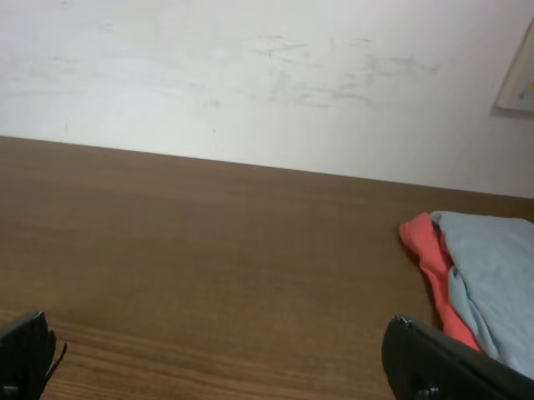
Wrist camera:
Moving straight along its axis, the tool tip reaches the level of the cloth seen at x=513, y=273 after 22.2 centimeters.
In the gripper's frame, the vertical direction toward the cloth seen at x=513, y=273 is down.
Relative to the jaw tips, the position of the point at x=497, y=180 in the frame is higher.
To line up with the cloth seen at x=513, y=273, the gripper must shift right.
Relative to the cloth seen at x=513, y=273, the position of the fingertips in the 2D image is lower.
